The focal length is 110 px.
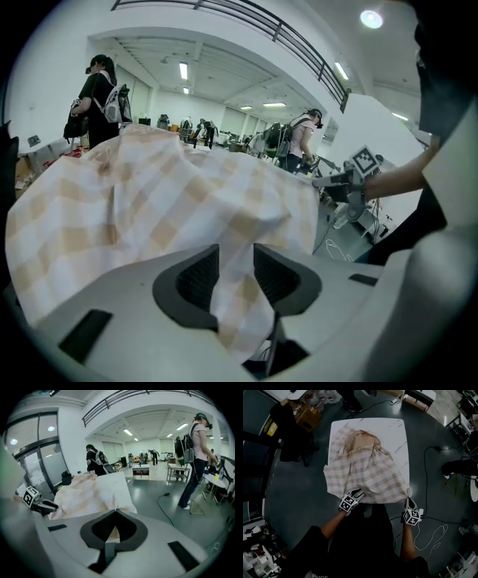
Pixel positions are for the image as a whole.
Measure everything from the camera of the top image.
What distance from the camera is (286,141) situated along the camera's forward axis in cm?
113.9

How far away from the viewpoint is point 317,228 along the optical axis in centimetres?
165.9

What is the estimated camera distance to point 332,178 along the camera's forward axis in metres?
0.255

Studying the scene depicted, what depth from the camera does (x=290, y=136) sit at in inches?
44.22

